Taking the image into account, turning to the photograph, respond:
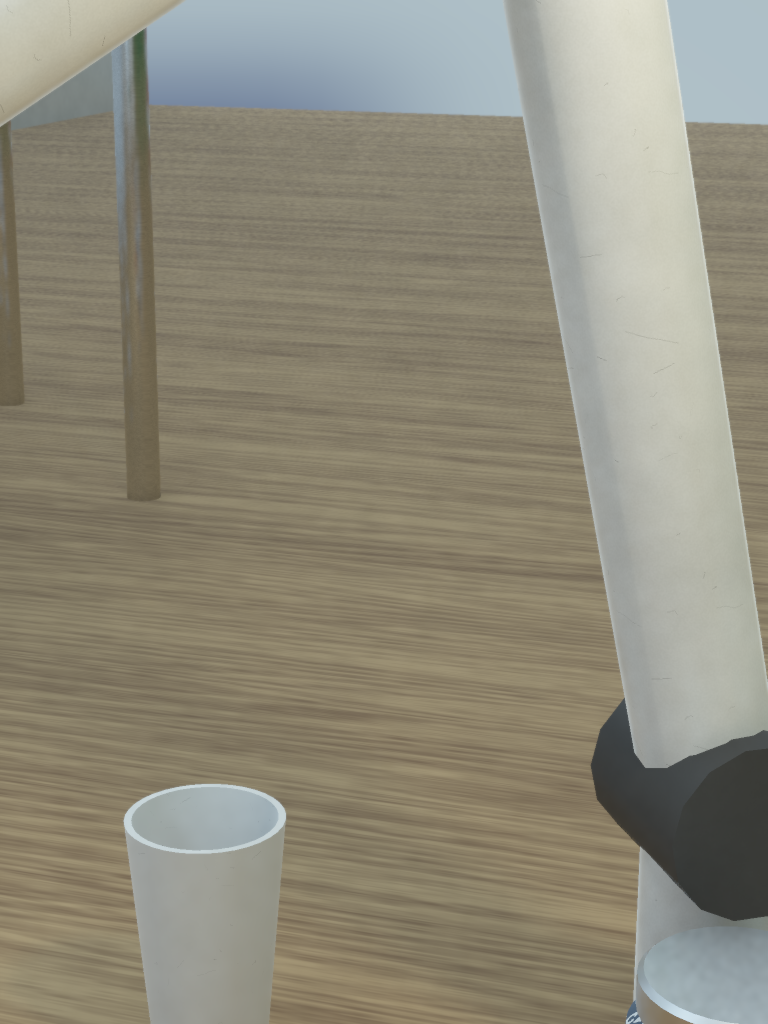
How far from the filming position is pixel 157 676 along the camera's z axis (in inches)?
49.57

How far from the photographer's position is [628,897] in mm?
974

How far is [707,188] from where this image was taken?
3.634 meters

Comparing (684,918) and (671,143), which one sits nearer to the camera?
(671,143)

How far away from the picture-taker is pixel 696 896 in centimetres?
69.6

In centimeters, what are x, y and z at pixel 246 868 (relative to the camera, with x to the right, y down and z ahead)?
(-5.4, 14.0, 77.5)

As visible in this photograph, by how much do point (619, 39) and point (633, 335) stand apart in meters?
0.095

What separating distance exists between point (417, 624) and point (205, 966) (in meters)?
0.586

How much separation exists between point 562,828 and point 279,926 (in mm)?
180

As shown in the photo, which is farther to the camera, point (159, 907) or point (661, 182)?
point (159, 907)

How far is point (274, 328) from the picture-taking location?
2353mm

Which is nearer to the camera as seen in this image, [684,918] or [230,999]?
[684,918]

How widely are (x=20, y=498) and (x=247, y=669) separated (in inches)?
17.71

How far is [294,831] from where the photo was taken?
104.4 centimetres

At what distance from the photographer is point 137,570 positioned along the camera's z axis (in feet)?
4.811

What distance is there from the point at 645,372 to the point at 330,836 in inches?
18.11

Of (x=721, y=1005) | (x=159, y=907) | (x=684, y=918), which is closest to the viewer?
(x=721, y=1005)

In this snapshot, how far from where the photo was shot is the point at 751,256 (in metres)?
2.881

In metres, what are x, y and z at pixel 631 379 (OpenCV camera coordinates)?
(0.081, -0.043, 0.650)

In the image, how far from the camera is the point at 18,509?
161.9 cm

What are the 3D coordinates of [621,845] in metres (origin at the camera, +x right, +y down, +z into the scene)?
(0.124, 0.173, 1.029)

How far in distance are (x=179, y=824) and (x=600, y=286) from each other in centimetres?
31.6

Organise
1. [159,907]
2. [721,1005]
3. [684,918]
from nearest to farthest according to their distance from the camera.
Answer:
[721,1005]
[684,918]
[159,907]
